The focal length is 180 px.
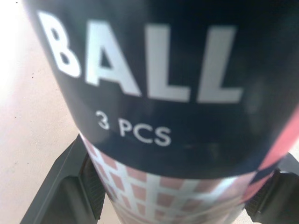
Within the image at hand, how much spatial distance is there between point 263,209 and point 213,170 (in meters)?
0.024

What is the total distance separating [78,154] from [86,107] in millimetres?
18

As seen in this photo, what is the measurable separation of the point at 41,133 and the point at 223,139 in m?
0.110

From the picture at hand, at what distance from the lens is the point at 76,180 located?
0.062m

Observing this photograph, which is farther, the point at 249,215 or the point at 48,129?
the point at 48,129

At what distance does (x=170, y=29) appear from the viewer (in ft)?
0.153

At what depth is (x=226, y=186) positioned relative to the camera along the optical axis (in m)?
0.073

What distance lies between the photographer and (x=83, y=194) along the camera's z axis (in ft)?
0.211

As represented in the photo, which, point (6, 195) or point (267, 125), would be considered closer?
point (267, 125)

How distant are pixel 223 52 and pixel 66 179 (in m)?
0.062

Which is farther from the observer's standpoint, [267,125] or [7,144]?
[7,144]

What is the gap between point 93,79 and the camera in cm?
6.1

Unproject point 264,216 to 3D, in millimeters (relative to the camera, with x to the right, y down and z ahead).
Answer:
(43, 39, 67)

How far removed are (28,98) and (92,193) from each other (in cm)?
9.1

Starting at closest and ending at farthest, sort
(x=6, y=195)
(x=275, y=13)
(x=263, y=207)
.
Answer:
(x=275, y=13)
(x=263, y=207)
(x=6, y=195)

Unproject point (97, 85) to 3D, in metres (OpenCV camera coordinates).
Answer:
(-0.018, -0.008, 0.061)

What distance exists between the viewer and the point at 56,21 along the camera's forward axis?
56 millimetres

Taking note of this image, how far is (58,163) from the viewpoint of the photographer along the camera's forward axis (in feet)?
0.213

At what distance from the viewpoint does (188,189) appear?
73 mm

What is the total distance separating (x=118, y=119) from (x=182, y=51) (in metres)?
0.032

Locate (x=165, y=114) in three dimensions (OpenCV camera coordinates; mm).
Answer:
(5, 1, 59)

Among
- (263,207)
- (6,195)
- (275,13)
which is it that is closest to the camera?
(275,13)

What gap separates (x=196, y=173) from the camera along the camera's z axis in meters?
0.069
